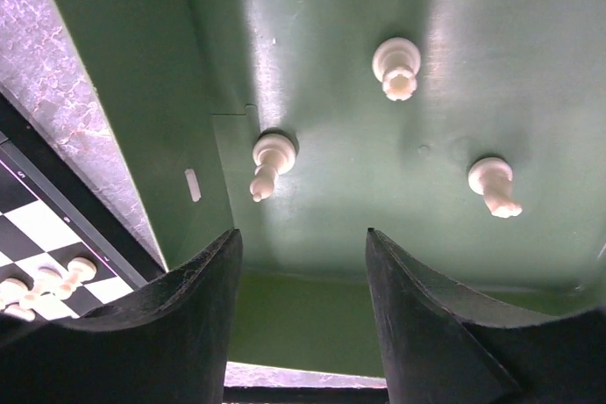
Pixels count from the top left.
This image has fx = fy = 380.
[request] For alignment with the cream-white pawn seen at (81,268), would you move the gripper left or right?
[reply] Left
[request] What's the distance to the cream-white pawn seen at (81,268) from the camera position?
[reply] About 222 millimetres
